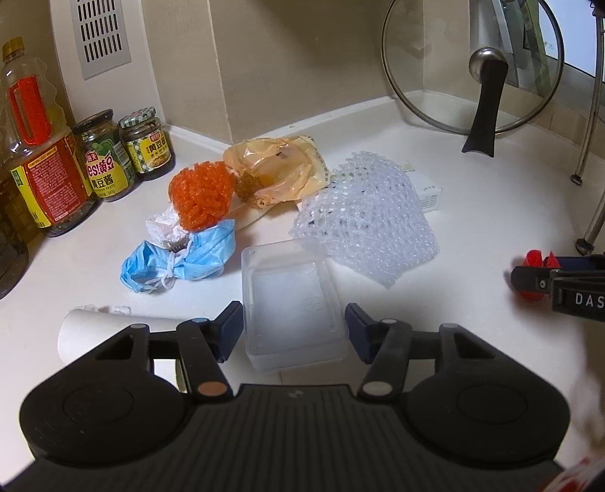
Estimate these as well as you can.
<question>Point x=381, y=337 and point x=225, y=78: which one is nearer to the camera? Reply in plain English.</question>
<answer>Of point x=225, y=78 and point x=381, y=337, the one nearer the lens is point x=381, y=337.</answer>
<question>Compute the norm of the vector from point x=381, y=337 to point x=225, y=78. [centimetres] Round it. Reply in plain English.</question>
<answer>The vector from point x=381, y=337 to point x=225, y=78 has a length of 25cm.</answer>
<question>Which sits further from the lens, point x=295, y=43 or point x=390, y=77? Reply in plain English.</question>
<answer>For point x=390, y=77 versus point x=295, y=43, the deeper object is point x=390, y=77.</answer>
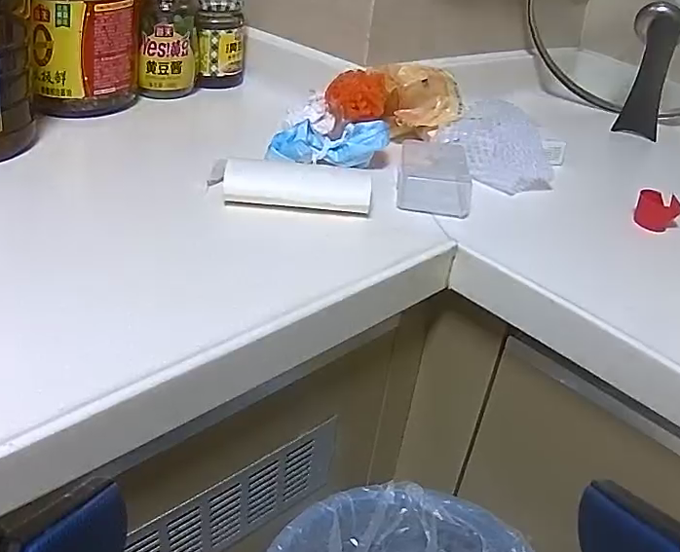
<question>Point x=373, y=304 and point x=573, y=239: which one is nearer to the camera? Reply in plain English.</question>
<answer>Of point x=573, y=239 and point x=373, y=304, the one nearer the lens is point x=373, y=304.</answer>
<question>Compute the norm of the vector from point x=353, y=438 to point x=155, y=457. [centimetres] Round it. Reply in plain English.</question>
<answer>The vector from point x=353, y=438 to point x=155, y=457 has a length of 22cm.</answer>
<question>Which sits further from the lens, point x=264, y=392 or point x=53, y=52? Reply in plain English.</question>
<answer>For point x=53, y=52 versus point x=264, y=392, the deeper object is point x=53, y=52.</answer>
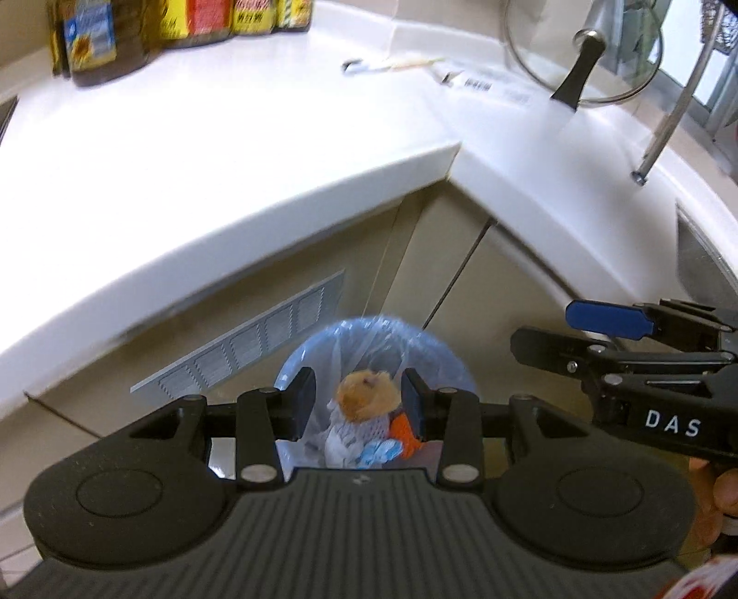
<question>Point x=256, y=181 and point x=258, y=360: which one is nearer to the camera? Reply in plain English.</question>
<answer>Of point x=258, y=360 and point x=256, y=181, the one nearer the lens is point x=256, y=181.</answer>
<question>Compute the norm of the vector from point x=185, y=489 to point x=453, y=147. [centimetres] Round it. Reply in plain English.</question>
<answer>The vector from point x=185, y=489 to point x=453, y=147 has a length of 28cm.</answer>
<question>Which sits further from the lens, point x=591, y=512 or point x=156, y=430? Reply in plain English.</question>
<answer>For point x=156, y=430 versus point x=591, y=512, the deeper object is point x=156, y=430.</answer>
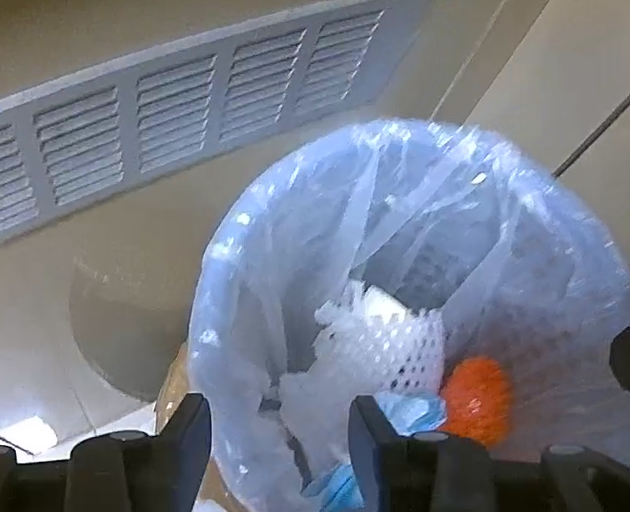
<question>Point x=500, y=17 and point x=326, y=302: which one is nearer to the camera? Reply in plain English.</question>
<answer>Of point x=326, y=302 and point x=500, y=17, the one nearer the lens is point x=500, y=17.</answer>
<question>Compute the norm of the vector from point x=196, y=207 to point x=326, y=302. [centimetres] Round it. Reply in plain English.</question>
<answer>The vector from point x=196, y=207 to point x=326, y=302 has a length of 13cm.</answer>
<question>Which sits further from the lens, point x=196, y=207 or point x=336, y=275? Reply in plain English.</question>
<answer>For point x=336, y=275 versus point x=196, y=207, the deeper object is point x=336, y=275.</answer>
